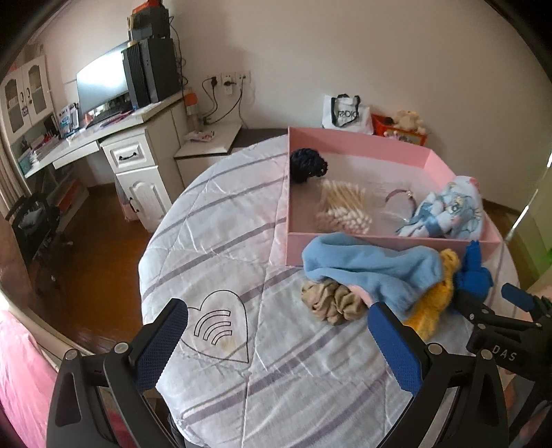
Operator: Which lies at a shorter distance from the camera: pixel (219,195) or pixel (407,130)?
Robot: pixel (219,195)
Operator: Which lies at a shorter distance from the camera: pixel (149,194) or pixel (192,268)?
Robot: pixel (192,268)
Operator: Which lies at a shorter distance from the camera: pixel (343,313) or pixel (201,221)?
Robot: pixel (343,313)
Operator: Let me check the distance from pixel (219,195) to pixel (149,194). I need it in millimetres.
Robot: 1001
